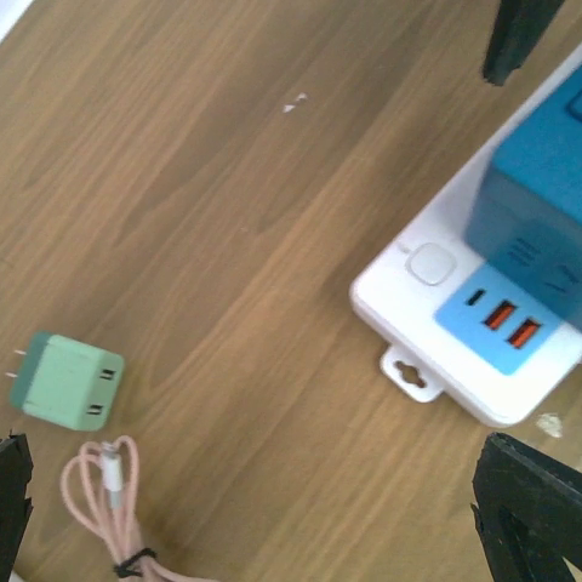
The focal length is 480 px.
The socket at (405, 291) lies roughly 0.12 m from the fingertips.
